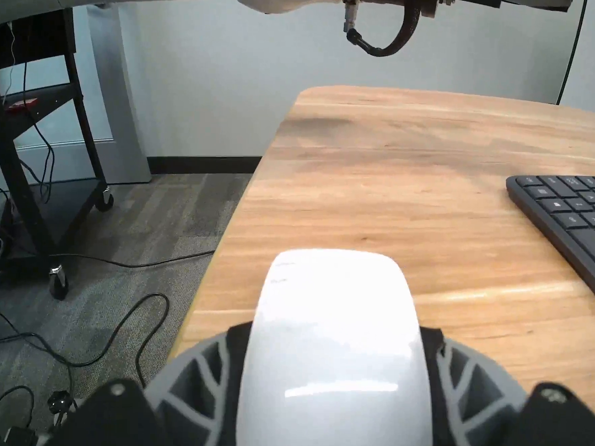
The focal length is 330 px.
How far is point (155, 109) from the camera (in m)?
1.665
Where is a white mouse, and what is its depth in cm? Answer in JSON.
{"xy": [335, 414], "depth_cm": 8.0}
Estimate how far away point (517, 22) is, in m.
1.562
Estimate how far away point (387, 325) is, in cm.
9.9
